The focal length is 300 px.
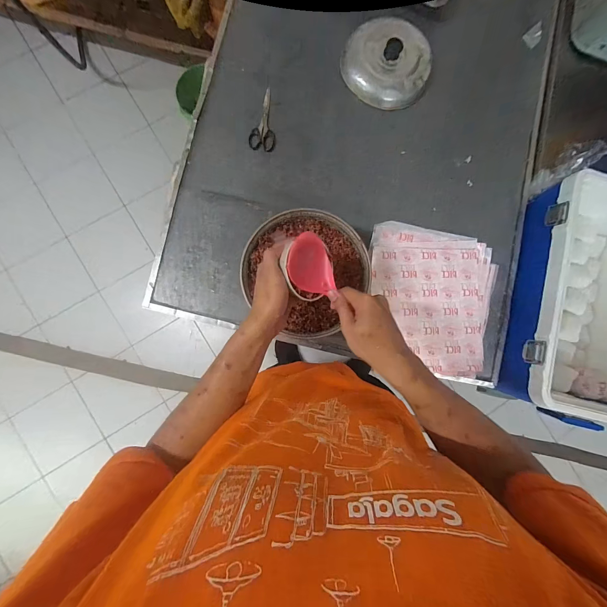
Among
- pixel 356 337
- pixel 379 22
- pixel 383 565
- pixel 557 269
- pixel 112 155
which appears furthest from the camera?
pixel 112 155

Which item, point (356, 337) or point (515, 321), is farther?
point (515, 321)

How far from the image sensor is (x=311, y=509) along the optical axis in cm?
21.7

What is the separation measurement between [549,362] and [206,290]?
2.300ft

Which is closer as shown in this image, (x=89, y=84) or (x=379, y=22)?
(x=379, y=22)

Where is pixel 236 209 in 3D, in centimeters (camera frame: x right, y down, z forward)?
(-14.8, -20.9, 66.3)

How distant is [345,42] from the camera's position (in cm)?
67.9

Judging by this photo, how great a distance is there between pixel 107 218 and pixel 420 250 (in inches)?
54.67

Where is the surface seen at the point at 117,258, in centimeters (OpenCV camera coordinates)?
(-85.5, -20.9, 139.4)

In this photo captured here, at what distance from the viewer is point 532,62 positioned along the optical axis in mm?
721

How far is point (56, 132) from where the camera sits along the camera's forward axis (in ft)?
4.732

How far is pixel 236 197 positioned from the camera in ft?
2.180

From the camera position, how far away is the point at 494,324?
2.232ft

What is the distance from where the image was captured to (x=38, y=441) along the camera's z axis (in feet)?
4.270

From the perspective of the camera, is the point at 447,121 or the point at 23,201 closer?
the point at 447,121

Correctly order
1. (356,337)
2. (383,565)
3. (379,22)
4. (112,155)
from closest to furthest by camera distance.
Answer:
(383,565)
(356,337)
(379,22)
(112,155)

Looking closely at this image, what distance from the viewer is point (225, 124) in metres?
0.668

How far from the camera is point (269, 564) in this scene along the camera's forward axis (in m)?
0.181

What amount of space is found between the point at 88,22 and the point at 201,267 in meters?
1.409

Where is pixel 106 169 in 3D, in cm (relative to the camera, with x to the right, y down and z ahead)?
(-88.3, -60.3, 135.0)

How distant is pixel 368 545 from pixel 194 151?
73.3 cm

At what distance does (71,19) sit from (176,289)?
1.457 m

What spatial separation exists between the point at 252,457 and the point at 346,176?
2.049 feet
